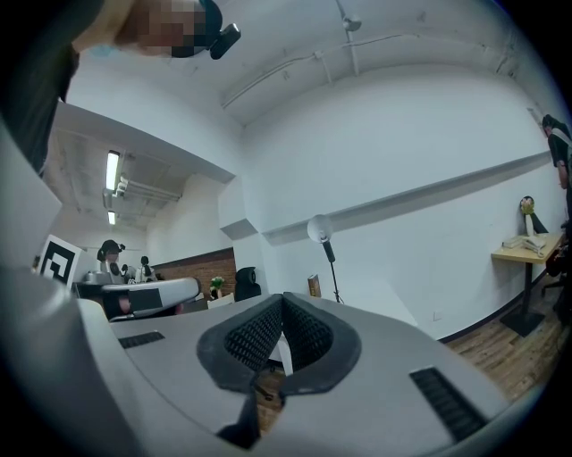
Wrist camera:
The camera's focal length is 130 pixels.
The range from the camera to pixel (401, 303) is 84.5 centimeters.
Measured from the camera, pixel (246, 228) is 133.4 centimeters away.
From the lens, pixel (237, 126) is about 162.0 centimeters away.
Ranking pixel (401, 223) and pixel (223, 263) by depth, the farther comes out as pixel (223, 263).
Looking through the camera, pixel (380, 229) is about 101.6 centimeters away.
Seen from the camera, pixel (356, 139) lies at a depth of 102.0 centimeters.
